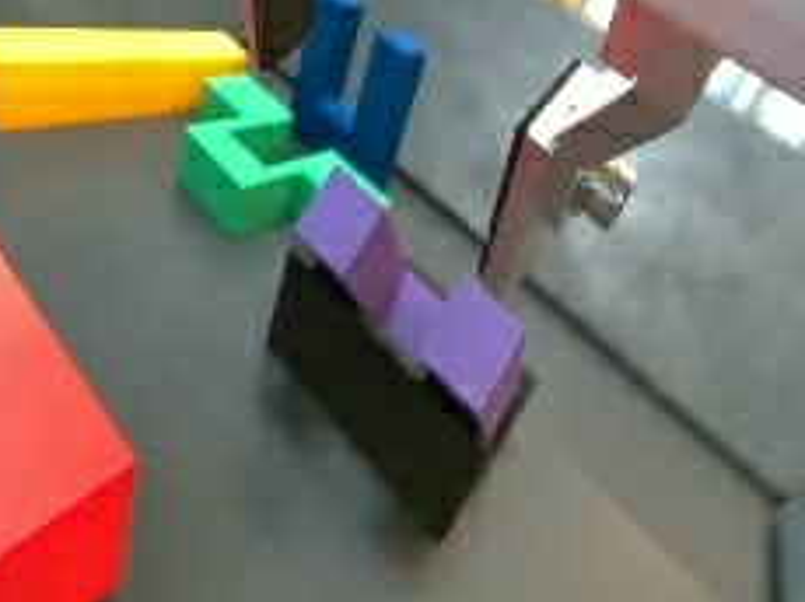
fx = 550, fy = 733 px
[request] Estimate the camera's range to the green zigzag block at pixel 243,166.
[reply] ~356 mm
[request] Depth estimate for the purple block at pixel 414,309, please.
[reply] ~287 mm
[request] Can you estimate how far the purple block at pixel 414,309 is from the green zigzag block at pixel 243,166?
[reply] ~139 mm
